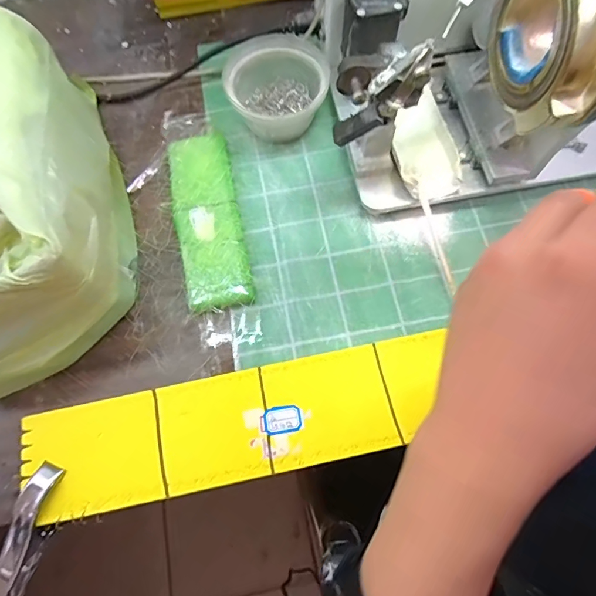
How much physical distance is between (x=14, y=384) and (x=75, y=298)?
9.0 centimetres

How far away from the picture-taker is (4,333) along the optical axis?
28.7 centimetres

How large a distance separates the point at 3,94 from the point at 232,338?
0.249 meters

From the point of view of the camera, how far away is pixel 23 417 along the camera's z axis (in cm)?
33.4

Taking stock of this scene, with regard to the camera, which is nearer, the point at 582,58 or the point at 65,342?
the point at 582,58

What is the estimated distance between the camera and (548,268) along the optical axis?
16.3cm

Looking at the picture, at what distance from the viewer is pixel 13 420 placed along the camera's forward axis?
0.342 metres

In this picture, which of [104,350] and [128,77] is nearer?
[104,350]

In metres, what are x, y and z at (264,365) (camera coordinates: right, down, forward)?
(-0.028, 0.056, 0.351)

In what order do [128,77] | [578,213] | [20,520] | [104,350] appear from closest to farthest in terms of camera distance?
[578,213] < [20,520] < [104,350] < [128,77]

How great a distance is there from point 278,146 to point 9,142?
23.1 centimetres

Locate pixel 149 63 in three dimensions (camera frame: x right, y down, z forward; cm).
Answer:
(-16.6, -26.3, 47.3)

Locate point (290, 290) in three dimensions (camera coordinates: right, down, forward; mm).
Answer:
(-7, -7, 374)

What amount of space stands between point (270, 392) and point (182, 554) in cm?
77.6

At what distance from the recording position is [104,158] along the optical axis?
15.05 inches

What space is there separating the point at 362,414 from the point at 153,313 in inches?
7.79

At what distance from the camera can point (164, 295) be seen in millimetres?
376

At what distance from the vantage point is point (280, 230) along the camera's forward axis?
39.7 cm

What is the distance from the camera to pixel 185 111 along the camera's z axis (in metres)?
0.450

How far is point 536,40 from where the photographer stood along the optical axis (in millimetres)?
300

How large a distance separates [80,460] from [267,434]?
143 millimetres

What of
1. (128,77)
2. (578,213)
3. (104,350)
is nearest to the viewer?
(578,213)

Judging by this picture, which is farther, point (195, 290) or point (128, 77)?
point (128, 77)
